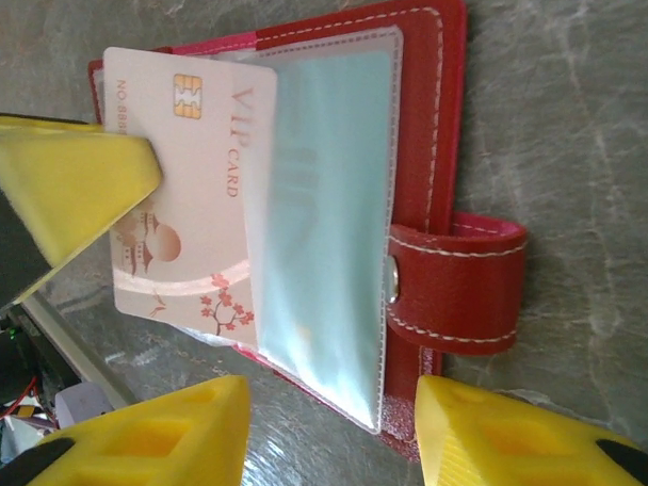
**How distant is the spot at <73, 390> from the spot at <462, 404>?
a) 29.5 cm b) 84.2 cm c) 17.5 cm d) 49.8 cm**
a

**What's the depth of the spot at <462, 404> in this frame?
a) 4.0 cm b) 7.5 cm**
b

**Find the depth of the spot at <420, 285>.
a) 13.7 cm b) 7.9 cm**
b

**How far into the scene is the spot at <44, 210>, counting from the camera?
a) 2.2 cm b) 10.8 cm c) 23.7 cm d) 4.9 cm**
b

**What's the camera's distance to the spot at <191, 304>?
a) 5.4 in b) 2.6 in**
a

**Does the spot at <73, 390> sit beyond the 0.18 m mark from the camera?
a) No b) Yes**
b

